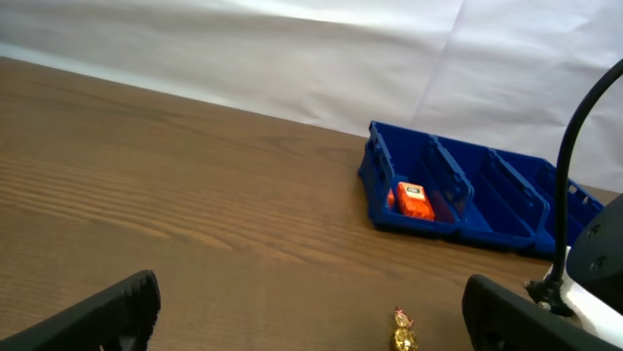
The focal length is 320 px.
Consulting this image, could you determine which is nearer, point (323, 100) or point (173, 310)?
point (173, 310)

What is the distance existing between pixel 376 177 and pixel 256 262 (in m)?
0.190

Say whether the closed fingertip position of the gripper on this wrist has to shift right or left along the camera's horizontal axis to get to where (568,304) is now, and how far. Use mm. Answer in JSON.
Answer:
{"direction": "right", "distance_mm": 162}

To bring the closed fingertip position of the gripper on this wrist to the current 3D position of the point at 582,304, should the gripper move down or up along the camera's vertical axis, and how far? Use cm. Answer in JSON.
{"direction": "down", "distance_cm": 4.1}

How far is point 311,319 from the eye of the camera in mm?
272

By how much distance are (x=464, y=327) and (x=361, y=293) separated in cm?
10.2

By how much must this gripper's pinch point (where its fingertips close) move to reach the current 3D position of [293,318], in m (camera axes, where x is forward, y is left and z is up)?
(0.173, 0.010, -0.086)

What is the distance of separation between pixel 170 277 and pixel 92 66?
0.505m

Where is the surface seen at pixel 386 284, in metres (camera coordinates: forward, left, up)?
(0.324, -0.085, -0.111)

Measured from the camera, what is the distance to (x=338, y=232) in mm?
376

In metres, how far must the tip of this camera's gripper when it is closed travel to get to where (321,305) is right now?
0.207

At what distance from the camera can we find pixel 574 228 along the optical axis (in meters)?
0.420

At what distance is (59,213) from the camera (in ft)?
1.013

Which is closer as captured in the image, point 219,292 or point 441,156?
point 219,292

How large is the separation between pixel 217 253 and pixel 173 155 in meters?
0.189

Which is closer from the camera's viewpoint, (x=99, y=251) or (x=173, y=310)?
(x=173, y=310)

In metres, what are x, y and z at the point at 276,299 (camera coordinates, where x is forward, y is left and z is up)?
(0.282, 0.025, -0.110)

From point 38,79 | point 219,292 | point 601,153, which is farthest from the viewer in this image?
point 601,153

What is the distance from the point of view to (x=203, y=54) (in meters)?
0.559

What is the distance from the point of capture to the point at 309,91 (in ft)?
1.896

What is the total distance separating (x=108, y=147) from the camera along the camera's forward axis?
41.7 centimetres

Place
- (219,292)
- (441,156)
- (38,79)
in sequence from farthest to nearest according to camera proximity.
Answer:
(38,79) → (441,156) → (219,292)

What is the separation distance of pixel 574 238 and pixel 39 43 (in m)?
0.911

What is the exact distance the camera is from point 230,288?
0.281m

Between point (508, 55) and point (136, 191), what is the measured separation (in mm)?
604

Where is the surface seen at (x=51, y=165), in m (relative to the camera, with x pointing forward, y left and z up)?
(0.363, 0.295, 0.013)

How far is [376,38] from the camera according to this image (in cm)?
52.3
